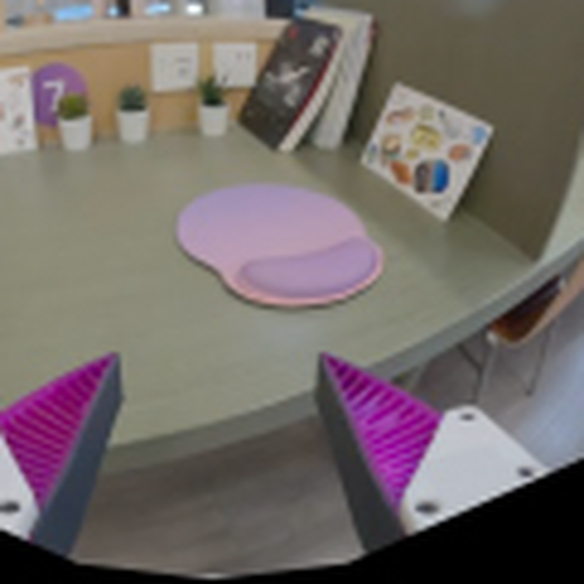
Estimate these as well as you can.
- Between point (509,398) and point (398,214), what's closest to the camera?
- Point (398,214)
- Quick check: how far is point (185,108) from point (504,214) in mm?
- 596 mm
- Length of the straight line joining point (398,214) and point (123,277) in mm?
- 375 mm
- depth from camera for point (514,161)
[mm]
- 499 mm
